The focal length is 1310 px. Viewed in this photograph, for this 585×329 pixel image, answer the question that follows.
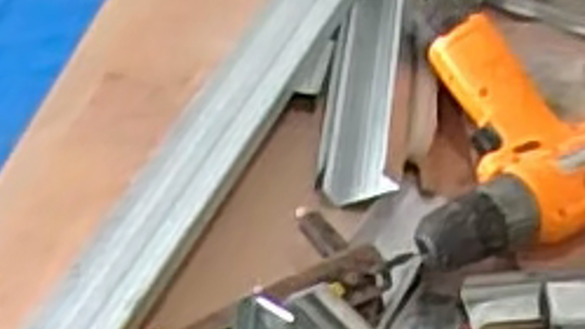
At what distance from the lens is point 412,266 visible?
0.816 metres

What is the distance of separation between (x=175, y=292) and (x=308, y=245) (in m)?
0.088

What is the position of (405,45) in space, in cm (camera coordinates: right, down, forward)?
(8.0, -8.4, 92.4)

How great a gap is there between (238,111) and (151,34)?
113 millimetres

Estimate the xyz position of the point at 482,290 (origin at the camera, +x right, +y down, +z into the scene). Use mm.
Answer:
(121, 80, 824)

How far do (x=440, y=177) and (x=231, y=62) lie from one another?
0.548 ft

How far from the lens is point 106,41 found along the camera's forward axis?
94.1 cm

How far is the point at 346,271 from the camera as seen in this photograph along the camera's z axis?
78.7cm

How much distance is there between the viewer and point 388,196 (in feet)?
2.839

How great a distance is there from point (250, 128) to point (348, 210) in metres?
0.085

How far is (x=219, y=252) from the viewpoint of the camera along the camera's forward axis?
31.91 inches

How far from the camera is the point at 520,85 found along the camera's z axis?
2.872 ft

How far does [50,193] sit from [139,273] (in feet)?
0.344

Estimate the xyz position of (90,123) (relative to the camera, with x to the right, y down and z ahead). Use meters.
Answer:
(-0.136, -0.027, 0.886)

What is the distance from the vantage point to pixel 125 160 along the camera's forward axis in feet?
2.872

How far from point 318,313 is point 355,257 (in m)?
0.092

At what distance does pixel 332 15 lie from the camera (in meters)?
0.953

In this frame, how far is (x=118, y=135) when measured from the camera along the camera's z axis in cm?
88.5
